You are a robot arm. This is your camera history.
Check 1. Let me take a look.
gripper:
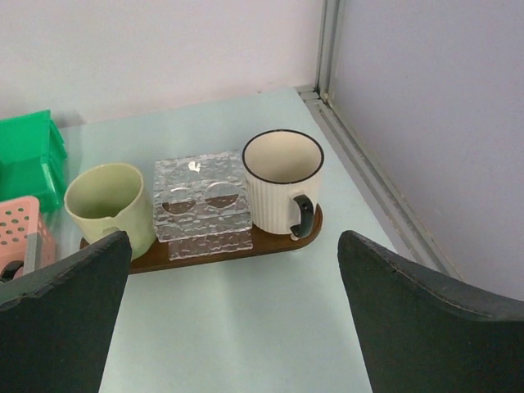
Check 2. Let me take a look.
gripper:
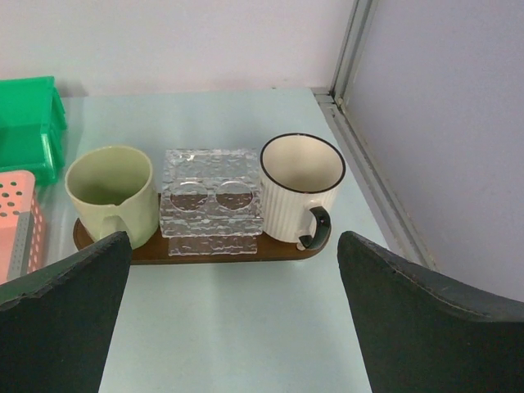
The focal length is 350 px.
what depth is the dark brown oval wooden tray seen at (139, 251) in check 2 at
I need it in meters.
0.385
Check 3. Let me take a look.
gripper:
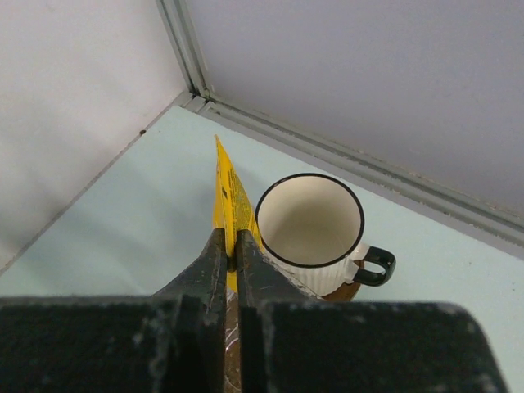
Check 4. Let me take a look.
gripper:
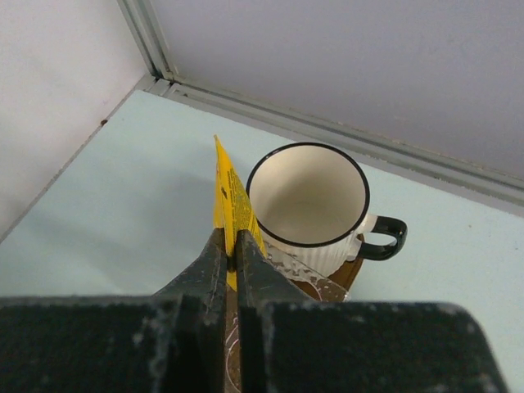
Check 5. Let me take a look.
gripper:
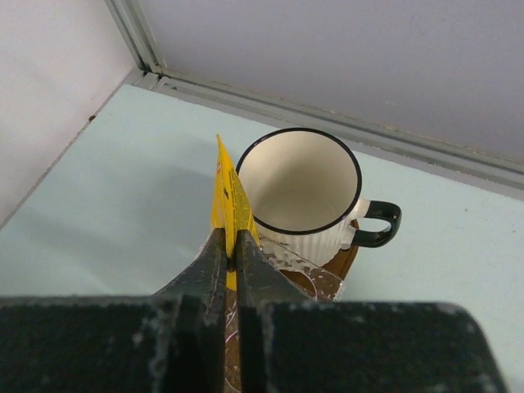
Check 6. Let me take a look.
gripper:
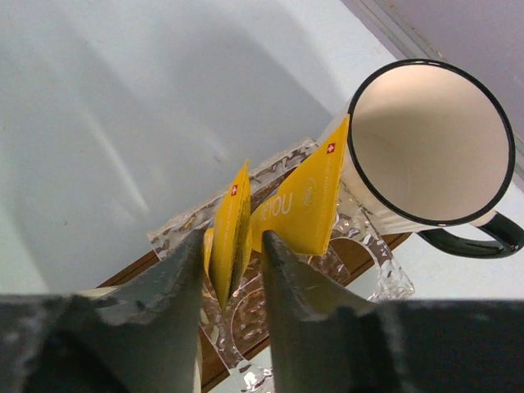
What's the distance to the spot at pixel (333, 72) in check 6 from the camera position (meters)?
0.323
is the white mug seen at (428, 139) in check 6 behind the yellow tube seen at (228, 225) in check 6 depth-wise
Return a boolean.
True
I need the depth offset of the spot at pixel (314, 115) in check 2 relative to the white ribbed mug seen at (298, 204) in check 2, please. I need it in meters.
0.283
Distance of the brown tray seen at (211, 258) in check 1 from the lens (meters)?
0.416
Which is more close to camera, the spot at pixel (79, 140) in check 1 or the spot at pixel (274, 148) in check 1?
spot at pixel (274, 148) in check 1
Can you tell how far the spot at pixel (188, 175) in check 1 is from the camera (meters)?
0.388
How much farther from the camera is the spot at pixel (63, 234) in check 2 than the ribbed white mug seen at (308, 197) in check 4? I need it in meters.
0.101
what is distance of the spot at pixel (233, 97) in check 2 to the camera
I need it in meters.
0.650
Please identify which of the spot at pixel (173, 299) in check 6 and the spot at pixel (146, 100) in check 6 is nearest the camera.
spot at pixel (173, 299) in check 6
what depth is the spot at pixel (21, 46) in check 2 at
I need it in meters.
0.554
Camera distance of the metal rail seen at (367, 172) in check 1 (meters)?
0.572
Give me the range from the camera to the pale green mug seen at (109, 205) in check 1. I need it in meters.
0.417
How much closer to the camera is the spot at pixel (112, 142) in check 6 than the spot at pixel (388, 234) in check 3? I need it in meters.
0.126
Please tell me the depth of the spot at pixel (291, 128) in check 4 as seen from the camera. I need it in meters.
0.482
